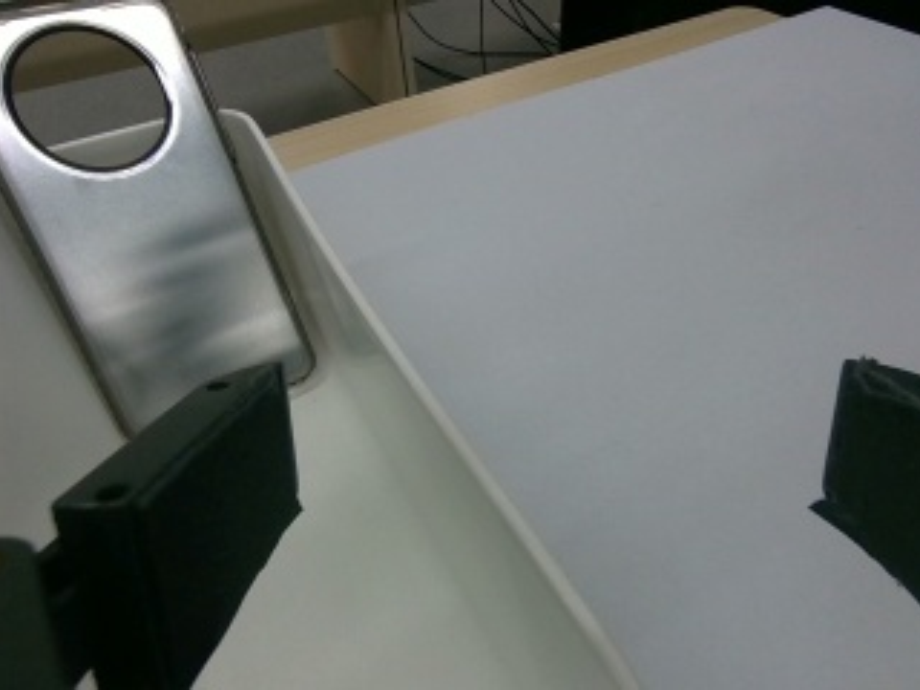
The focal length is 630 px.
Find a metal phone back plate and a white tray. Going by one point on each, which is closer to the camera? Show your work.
Metal phone back plate: pixel (142, 234), depth ≈ 23.9 cm
White tray: pixel (412, 596), depth ≈ 20.7 cm
Compare the depths: 20.7 < 23.9
Closer: white tray
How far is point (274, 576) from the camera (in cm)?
21.3
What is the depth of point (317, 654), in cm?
19.6
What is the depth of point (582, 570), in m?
0.216
